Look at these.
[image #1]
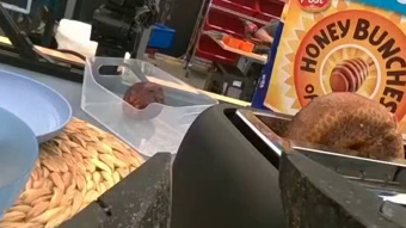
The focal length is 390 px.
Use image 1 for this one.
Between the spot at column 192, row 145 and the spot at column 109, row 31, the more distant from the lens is the spot at column 109, row 31.
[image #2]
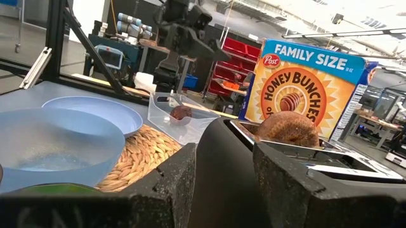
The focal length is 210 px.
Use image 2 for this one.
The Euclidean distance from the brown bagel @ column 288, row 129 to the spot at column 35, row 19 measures 205.4 inches.
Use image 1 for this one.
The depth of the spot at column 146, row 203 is 2.9 inches.
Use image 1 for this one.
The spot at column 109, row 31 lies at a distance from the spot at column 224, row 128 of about 21.1 inches.
